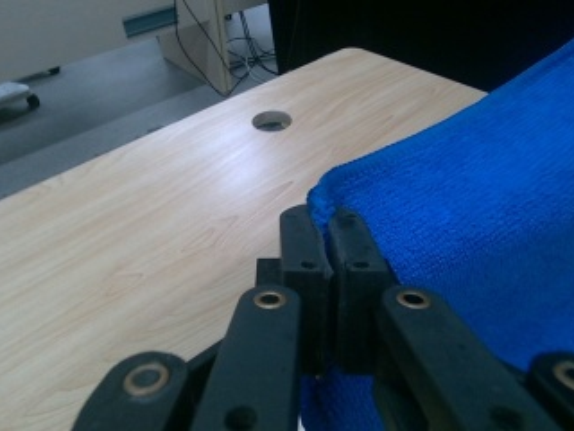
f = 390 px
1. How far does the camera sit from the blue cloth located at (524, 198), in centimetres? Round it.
The camera is 13 cm from the blue cloth located at (524, 198).
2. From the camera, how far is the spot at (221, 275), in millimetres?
The camera is 318 mm from the spot at (221, 275).
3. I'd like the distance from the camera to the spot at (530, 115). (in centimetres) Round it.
16 cm from the camera.
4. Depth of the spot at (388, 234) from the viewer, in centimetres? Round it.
The spot at (388, 234) sits about 12 cm away.
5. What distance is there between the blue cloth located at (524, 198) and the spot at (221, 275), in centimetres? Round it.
About 24 cm apart.
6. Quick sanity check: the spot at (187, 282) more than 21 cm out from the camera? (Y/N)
Y.
